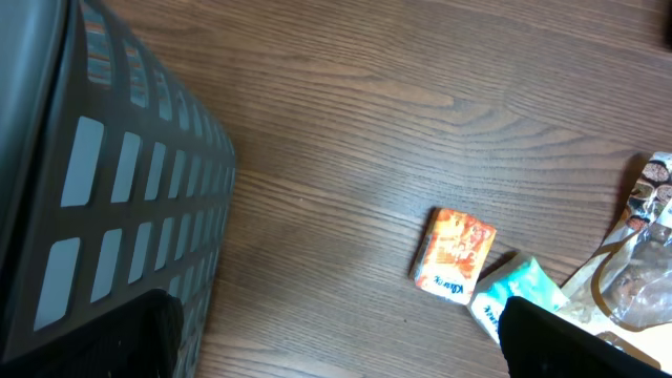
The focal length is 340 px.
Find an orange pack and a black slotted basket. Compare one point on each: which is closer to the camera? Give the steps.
Orange pack: at (454, 251), depth ~ 30.5 cm
Black slotted basket: at (118, 166), depth ~ 11.9 cm
Depths: 11.9 < 30.5
Closer to the camera: black slotted basket
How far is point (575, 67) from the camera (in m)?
0.331
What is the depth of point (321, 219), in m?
0.335
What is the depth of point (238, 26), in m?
0.339
